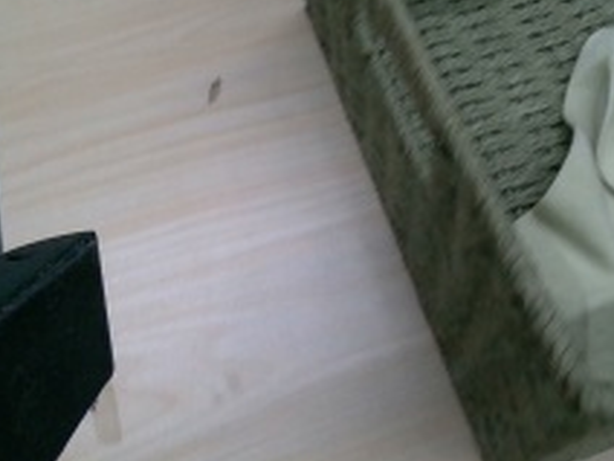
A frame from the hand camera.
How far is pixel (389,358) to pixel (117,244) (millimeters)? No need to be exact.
132 millimeters

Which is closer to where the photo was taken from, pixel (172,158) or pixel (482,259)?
pixel (482,259)

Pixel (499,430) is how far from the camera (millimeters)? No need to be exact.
199 millimeters

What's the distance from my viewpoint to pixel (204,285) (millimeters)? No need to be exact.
279 millimeters

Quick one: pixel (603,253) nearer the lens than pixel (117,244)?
yes

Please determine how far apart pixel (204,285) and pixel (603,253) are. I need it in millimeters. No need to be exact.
170 millimeters

